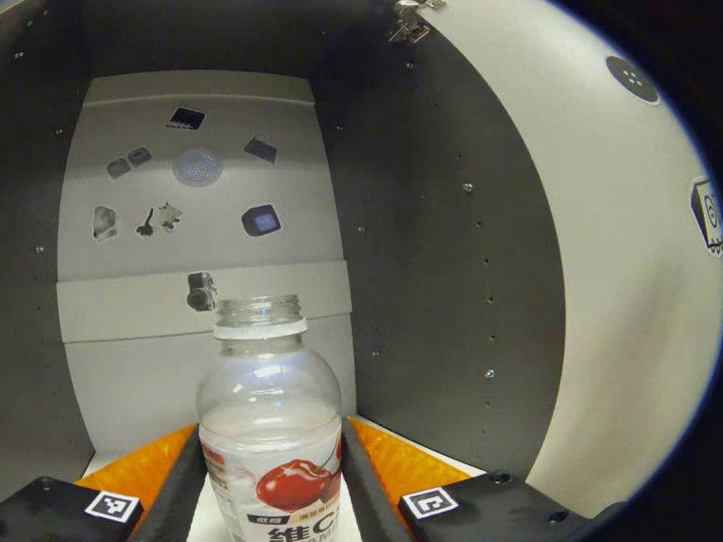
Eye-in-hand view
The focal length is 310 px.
Prompt: Measure how much further back pixel 363,406 is relative to pixel 414,368.
A. 1.6 cm
B. 13.2 cm
C. 3.3 cm
D. 6.6 cm
Response: D. 6.6 cm

Prompt: Pixel 257,192 or pixel 86,283, farther from camera?
A. pixel 86,283
B. pixel 257,192
Response: B. pixel 257,192

Prompt: Depth estimate for pixel 517,356, please.
A. 4.2 cm
B. 11.5 cm
C. 19.0 cm
D. 6.9 cm
Response: C. 19.0 cm

Prompt: Need depth of pixel 313,427 from the camera.
A. 4.8 cm
B. 2.3 cm
C. 10.2 cm
Response: C. 10.2 cm

Prompt: How far does pixel 313,427 sit from pixel 257,192?
A. 120.8 cm
B. 32.0 cm
C. 234.6 cm
D. 62.2 cm
Response: B. 32.0 cm

Prompt: Let me know the depth of pixel 395,377.
A. 63.2 cm
B. 30.2 cm
Response: B. 30.2 cm

Prompt: What's the straight distance from pixel 414,368 over to pixel 363,406?
A. 5.9 cm
B. 11.6 cm
Response: B. 11.6 cm

